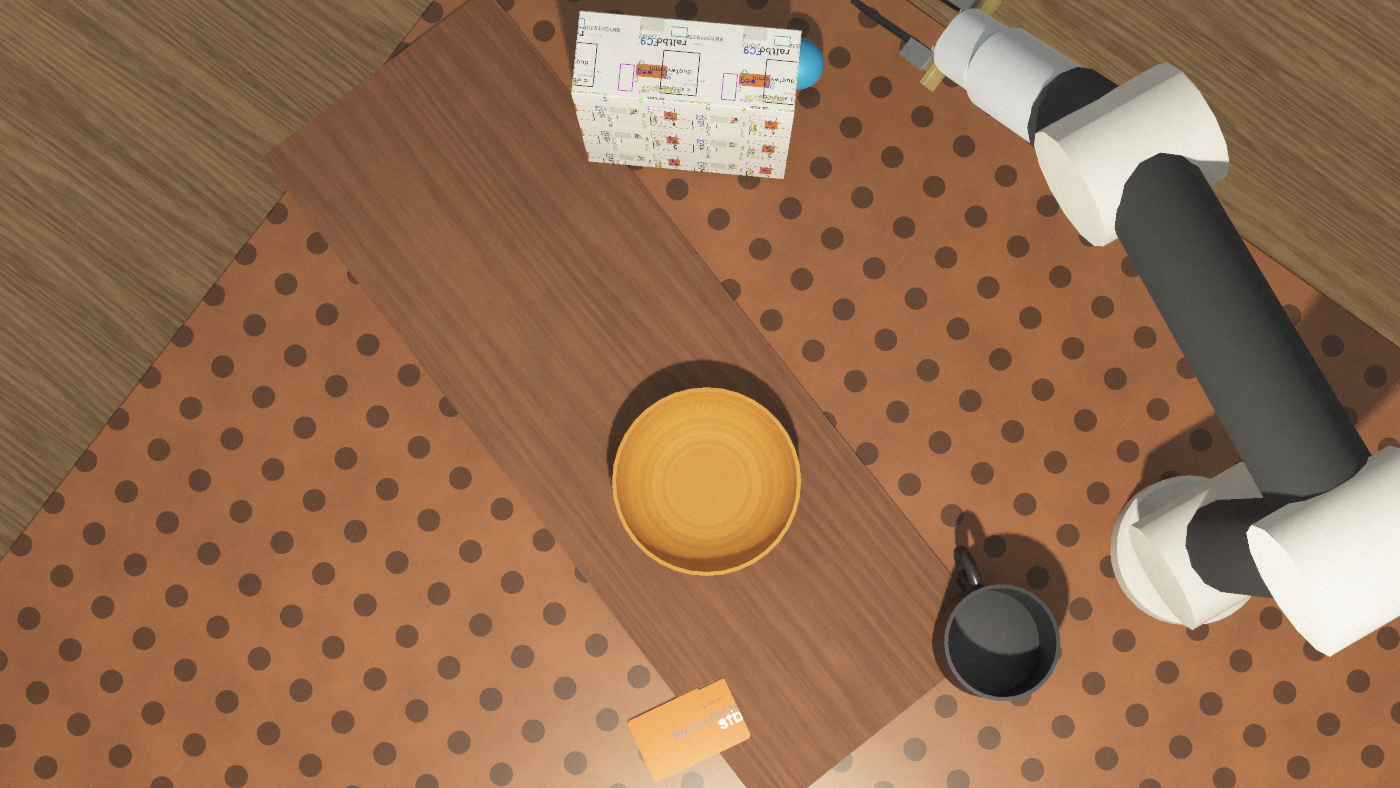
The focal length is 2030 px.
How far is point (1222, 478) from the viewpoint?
1.536m

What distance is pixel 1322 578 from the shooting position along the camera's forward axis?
1187 mm

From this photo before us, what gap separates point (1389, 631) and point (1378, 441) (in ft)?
0.509

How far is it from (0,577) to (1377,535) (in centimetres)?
108.0

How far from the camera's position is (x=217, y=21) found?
2.575 metres

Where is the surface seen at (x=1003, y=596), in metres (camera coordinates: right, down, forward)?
(0.246, 0.164, 1.646)

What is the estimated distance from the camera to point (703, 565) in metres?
1.627

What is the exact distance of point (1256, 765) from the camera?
1.636 metres

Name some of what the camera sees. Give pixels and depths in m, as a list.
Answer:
- bowl (706, 481): 1.658 m
- mug (994, 637): 1.642 m

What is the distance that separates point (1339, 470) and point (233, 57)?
172.9 cm

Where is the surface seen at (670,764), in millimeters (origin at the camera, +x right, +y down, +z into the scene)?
(-24, 299, 1635)

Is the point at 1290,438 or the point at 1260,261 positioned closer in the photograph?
the point at 1290,438

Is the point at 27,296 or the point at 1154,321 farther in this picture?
the point at 27,296

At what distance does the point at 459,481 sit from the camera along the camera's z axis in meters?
1.666

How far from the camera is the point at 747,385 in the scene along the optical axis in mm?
1671

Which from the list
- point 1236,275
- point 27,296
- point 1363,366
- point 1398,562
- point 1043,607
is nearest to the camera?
point 1398,562

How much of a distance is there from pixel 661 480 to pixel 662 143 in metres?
0.274

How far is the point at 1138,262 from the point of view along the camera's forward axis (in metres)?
1.351
